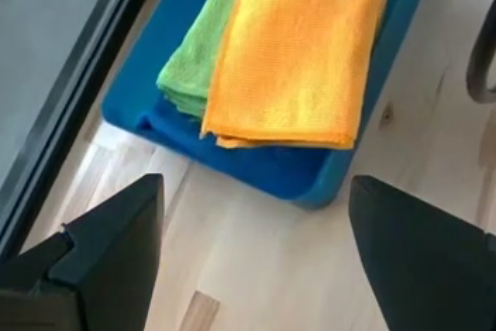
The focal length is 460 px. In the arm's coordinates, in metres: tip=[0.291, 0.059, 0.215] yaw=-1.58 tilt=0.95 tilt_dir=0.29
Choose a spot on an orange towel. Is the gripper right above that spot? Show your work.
Orange towel: pixel (298, 41)
Going straight down, the gripper lands at: (369, 312)
Error right in the image ~ -0.008 m
Error up in the image ~ 0.149 m
Image right, in the arm's axes = (cos(yaw), sin(yaw)) = (cos(-1.58), sin(-1.58)) = (-0.009, -1.000)
Image up, in the arm's axes = (-sin(yaw), cos(yaw)) = (1.000, -0.009)
Move = error right * image right + error up * image up = -0.008 * (-0.009, -1.000) + 0.149 * (1.000, -0.009) = (0.149, 0.007) m
Target = tip + move = (0.291, 0.059) + (0.149, 0.007) = (0.440, 0.066) m
Length of the move = sqrt(0.149**2 + 0.007**2) = 0.149 m
Lined up (within 0.02 m)? 0.149 >= 0.02, so no
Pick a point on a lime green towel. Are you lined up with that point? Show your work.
Lime green towel: pixel (202, 41)
Going straight down, the gripper lands at: (369, 312)
Error right in the image ~ -0.084 m
Error up in the image ~ 0.187 m
Image right, in the arm's axes = (cos(yaw), sin(yaw)) = (cos(-1.58), sin(-1.58)) = (-0.009, -1.000)
Image up, in the arm's axes = (-sin(yaw), cos(yaw)) = (1.000, -0.009)
Move = error right * image right + error up * image up = -0.084 * (-0.009, -1.000) + 0.187 * (1.000, -0.009) = (0.188, 0.082) m
Target = tip + move = (0.291, 0.059) + (0.188, 0.082) = (0.479, 0.141) m
Length of the move = sqrt(0.188**2 + 0.082**2) = 0.205 m
Lined up (within 0.02 m)? 0.205 >= 0.02, so no
